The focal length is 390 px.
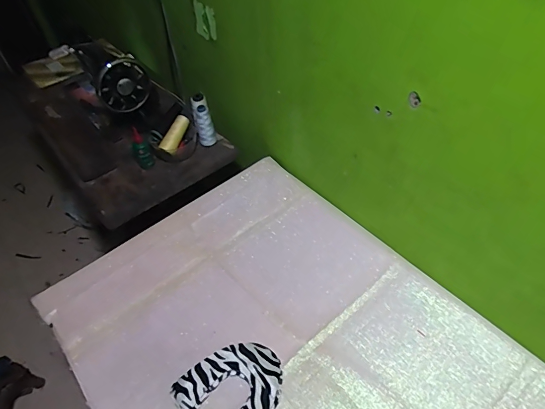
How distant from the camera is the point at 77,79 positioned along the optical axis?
1336 mm

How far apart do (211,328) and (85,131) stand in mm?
788

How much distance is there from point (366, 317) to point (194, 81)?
0.847 meters

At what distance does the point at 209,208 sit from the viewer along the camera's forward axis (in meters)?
0.902

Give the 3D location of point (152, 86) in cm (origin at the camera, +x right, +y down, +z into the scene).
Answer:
(-32.8, -32.4, 105.3)

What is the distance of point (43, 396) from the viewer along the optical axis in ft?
4.606

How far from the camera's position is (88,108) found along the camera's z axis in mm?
1176

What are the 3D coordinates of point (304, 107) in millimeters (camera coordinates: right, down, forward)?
(67, -203, 810)

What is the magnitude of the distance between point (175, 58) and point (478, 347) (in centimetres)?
108.8

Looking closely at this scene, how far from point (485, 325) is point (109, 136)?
1028 mm

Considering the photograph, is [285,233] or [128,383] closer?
[128,383]

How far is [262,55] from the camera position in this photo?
853 millimetres

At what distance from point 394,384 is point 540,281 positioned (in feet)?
0.887

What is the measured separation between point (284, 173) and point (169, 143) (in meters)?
0.316

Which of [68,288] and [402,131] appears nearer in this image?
[402,131]

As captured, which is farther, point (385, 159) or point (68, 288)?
point (68, 288)

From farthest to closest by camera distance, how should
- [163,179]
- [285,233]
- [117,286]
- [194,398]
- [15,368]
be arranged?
[15,368]
[163,179]
[285,233]
[117,286]
[194,398]

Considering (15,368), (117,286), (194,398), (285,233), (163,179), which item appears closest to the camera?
(194,398)

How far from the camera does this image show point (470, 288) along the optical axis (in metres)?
0.711

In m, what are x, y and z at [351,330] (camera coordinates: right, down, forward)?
(0.141, 0.224, 0.695)

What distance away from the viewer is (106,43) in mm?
1546

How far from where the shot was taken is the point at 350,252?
2.676 ft

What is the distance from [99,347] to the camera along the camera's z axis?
0.702m
